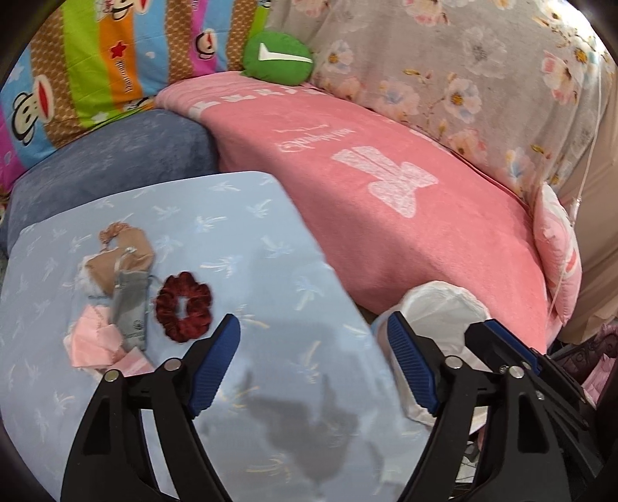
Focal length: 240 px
how far away is the dark red scrunchie located at column 184, row 307 from the camera in this shot
Reply in plain English.
=> The depth is 0.249 m.
Which has more distance from the camera: the grey pouch located at column 129, row 305 or the green round cushion located at column 275, row 58? Reply in plain English.
=> The green round cushion is further away.
At what distance from the camera does the spot at pixel column 477, row 246 appear? Reply in plain English.
=> 0.426 m from the camera.
Tell me how far into the scene the pink blanket located at column 386, row 216 sits, measured from the camera. Reply in plain English.
=> I'd say 0.406 m.
